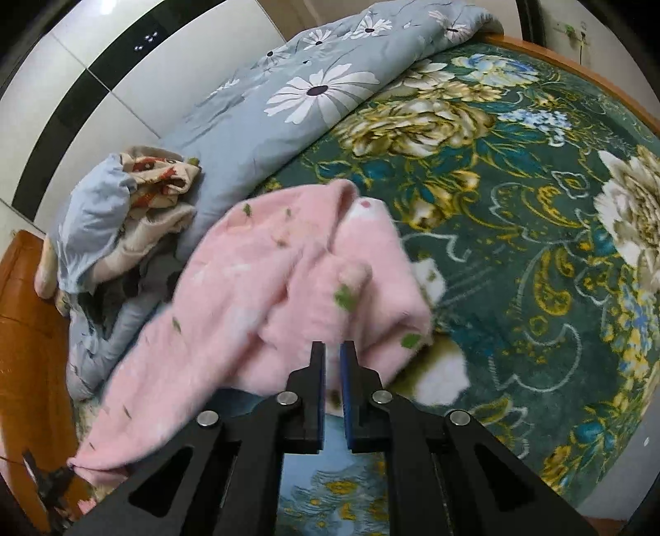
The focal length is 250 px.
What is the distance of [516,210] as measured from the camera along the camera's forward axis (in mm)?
189

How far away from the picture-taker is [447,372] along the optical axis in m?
0.17

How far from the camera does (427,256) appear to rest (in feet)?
0.71

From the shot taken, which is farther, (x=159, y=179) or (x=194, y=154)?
(x=194, y=154)

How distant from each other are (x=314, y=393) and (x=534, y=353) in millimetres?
180

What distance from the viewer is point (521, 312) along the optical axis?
0.531ft

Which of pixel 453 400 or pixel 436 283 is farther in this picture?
pixel 436 283

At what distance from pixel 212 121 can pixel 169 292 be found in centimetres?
59.8

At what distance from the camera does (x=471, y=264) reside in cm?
19.6

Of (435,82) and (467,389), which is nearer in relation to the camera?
(467,389)

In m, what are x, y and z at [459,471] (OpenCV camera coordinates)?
(0.034, 0.048, 0.046)

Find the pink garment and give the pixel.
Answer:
(264, 288)

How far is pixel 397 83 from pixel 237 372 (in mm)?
520

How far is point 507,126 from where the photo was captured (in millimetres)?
226

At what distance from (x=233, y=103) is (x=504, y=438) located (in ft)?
2.99

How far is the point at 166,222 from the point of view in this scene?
1.058 feet

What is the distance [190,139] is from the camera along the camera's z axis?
2.060 feet

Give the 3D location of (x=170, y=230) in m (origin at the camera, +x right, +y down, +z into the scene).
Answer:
(-0.249, -0.084, 0.338)
